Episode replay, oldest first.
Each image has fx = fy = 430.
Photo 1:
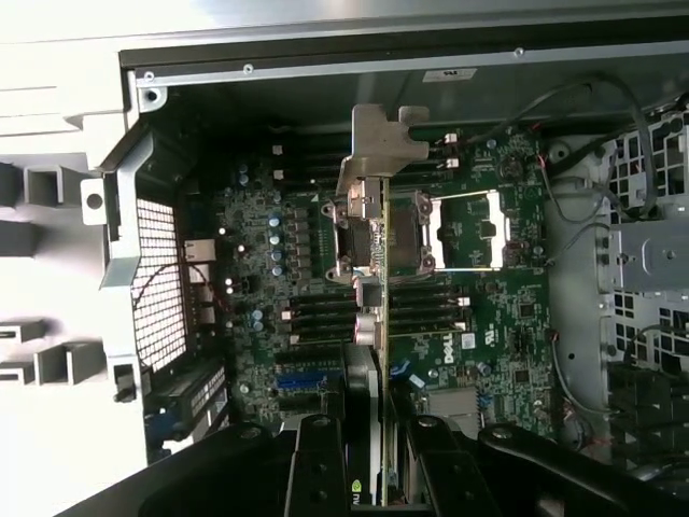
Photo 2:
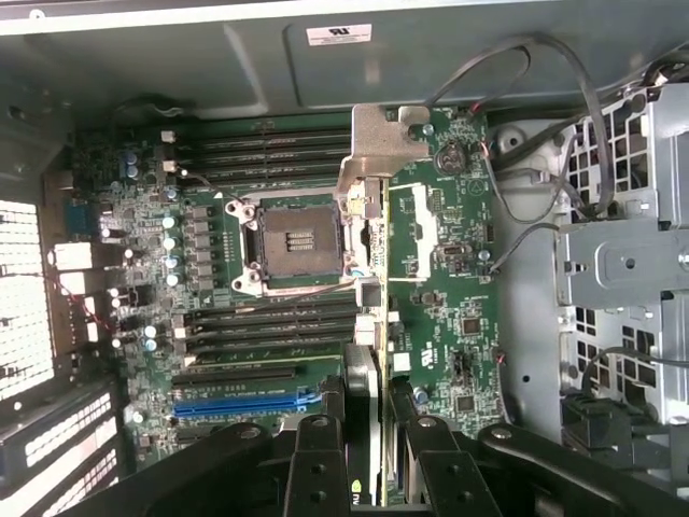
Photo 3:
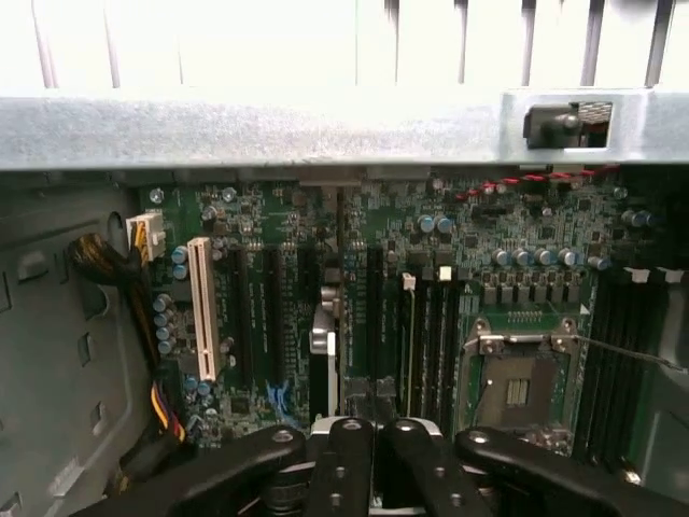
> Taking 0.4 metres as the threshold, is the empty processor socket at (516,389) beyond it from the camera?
No
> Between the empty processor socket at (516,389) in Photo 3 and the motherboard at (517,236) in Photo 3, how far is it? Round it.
0.10 metres
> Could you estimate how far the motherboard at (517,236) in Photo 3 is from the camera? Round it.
0.25 metres
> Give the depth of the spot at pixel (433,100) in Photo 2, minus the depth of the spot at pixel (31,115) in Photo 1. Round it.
-0.14 metres
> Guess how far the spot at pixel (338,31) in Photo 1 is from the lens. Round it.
0.38 metres
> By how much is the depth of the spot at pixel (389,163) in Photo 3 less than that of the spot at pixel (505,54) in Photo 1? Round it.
0.12 metres
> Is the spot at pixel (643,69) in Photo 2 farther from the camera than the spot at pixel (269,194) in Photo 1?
No
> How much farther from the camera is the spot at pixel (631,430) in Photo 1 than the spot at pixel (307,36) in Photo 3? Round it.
0.07 metres
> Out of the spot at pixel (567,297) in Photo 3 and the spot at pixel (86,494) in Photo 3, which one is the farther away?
The spot at pixel (567,297) in Photo 3
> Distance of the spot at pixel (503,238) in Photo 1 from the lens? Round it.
0.32 metres
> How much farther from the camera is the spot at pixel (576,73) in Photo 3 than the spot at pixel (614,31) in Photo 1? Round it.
0.03 metres
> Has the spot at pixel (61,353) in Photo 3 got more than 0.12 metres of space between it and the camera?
Yes
